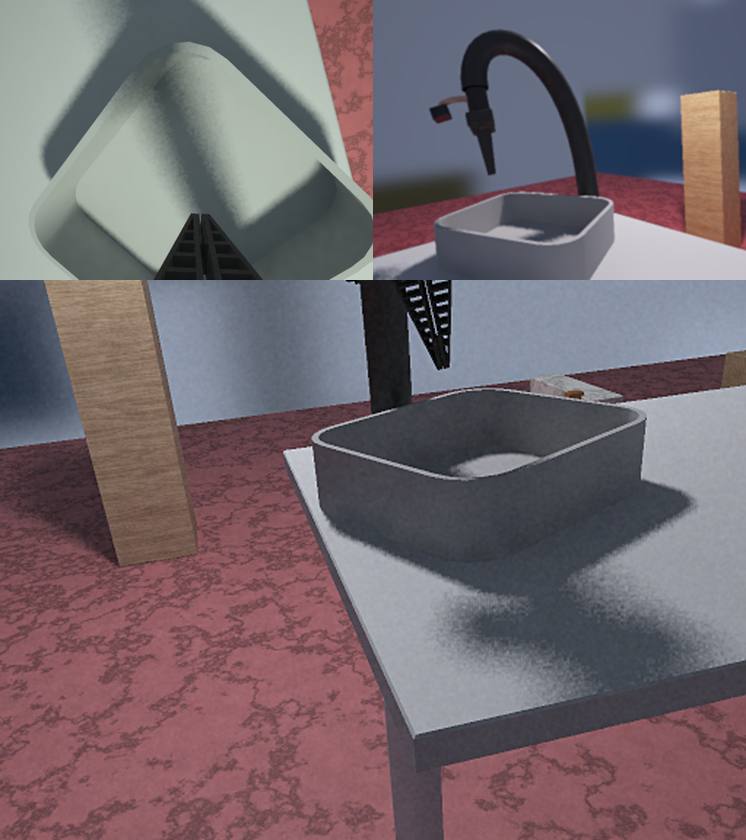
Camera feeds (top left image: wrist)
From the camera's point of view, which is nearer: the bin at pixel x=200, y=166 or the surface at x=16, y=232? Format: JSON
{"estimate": "bin at pixel x=200, y=166"}
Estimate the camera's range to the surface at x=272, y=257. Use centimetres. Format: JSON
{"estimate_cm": 29.7}
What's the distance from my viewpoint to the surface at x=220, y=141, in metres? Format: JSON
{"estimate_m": 0.278}
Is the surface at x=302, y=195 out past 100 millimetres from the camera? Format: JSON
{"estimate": true}
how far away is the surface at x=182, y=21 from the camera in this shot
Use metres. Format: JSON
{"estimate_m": 0.252}
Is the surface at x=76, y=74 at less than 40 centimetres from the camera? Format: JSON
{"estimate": true}
